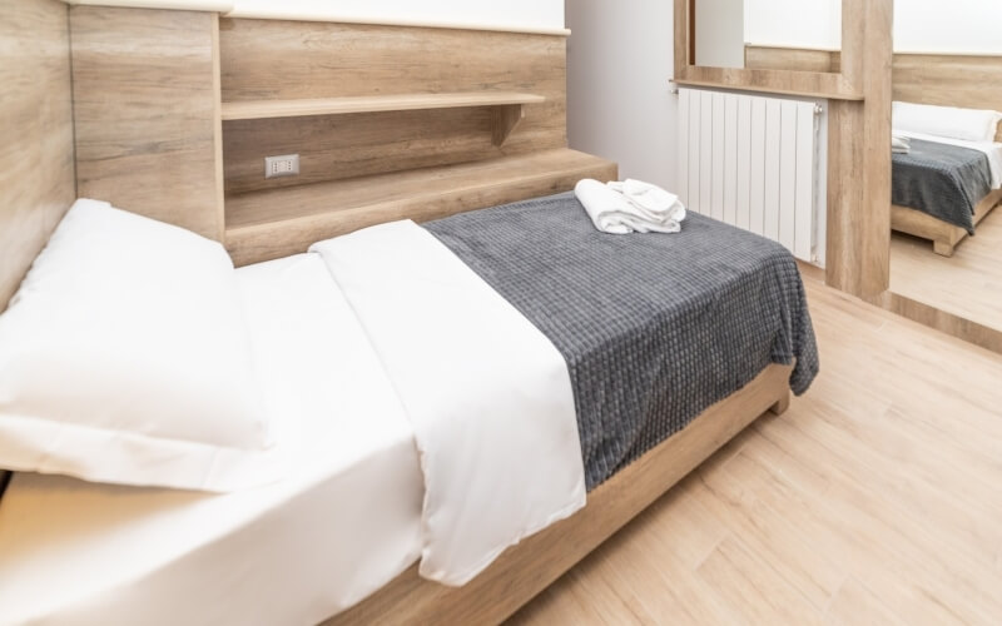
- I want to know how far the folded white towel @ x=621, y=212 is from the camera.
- I'd say 1.95 m.
